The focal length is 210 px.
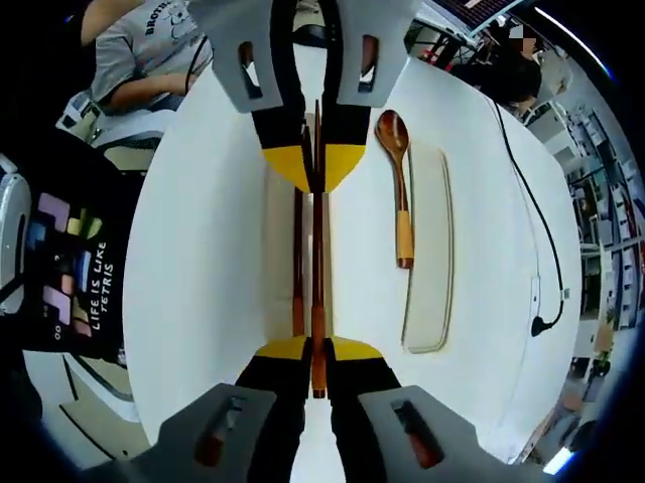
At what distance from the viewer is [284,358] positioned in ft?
0.251

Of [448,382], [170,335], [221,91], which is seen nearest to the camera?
[170,335]

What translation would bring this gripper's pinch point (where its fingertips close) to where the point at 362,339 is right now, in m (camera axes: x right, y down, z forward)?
(0.025, 0.030, 0.040)

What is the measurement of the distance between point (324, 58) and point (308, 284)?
1.056 feet

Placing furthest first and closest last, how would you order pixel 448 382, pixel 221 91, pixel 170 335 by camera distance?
pixel 221 91 → pixel 448 382 → pixel 170 335

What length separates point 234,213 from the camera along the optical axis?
174mm

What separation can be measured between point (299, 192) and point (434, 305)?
169 millimetres

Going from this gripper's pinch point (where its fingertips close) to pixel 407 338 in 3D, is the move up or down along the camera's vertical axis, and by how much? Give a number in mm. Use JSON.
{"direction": "down", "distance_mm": 36}

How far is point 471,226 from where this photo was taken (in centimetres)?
20.8

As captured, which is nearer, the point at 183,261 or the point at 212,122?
the point at 183,261

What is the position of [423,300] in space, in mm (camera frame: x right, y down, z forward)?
(99, 57, 181)

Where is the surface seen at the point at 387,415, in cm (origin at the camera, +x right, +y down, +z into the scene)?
(1.9, 4.9, 4.3)

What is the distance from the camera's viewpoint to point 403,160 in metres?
0.209

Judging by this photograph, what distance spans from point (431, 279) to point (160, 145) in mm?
332

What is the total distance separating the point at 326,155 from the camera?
0.103m

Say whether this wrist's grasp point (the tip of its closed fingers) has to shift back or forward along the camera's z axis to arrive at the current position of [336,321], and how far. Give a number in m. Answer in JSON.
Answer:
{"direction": "forward", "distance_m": 0.040}

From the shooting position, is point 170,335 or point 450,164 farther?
point 450,164

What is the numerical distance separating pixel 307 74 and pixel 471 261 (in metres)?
0.313

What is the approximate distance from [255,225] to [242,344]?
0.102 metres

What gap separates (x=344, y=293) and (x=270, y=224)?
8.4cm

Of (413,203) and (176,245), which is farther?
(413,203)

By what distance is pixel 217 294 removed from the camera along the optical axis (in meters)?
0.159

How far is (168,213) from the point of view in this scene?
0.541 feet

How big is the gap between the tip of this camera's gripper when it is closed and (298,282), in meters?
0.053

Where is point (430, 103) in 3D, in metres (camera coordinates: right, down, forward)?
(0.171, -0.215, 0.245)

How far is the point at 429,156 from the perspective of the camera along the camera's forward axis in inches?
8.57

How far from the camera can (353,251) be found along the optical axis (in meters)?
0.182
